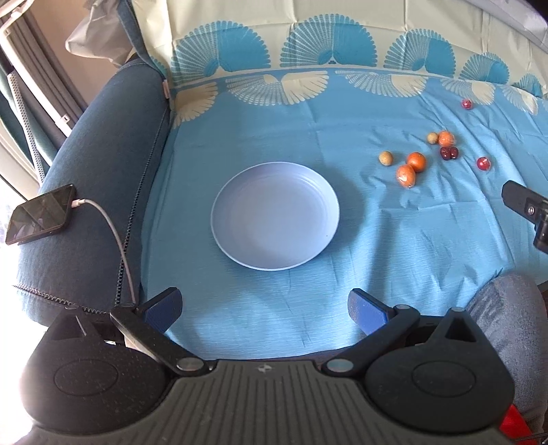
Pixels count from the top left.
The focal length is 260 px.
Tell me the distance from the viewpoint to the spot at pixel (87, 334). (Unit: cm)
6.5 centimeters
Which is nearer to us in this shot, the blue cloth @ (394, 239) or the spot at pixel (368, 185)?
the blue cloth @ (394, 239)
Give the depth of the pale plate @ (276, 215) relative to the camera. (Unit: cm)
40.0 centimeters
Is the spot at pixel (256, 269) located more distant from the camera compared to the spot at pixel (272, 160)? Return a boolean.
false
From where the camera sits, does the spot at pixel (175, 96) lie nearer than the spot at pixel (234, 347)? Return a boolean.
false
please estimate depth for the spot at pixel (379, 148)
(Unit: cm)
44.4 centimeters
